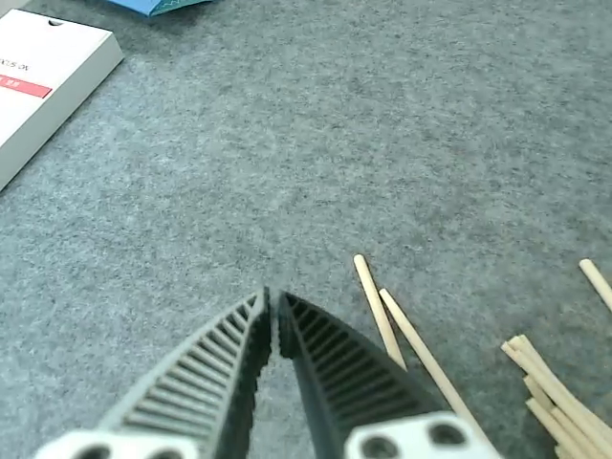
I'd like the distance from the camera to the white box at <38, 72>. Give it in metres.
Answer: 0.295 m
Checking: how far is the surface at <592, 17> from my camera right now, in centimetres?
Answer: 31.9 cm
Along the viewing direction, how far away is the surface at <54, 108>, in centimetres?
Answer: 28.9 cm
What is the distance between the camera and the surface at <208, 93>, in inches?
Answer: 12.1 in
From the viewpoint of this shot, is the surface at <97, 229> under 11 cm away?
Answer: no
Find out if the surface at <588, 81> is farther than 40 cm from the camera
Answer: no
